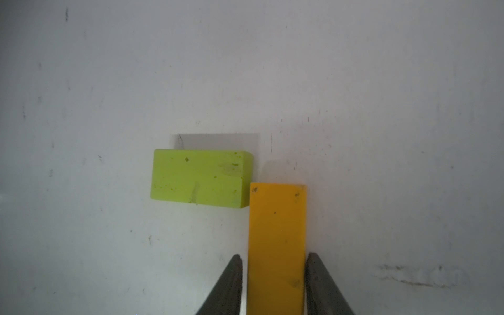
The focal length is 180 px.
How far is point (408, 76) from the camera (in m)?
0.087
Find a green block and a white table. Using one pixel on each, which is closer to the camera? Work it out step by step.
Green block: at (200, 178), depth ≈ 9.5 cm
White table: at (109, 81), depth ≈ 13.6 cm
Comparison: 9.5 < 13.6
Closer: green block
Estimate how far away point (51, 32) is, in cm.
15.7
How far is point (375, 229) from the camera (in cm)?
8.6
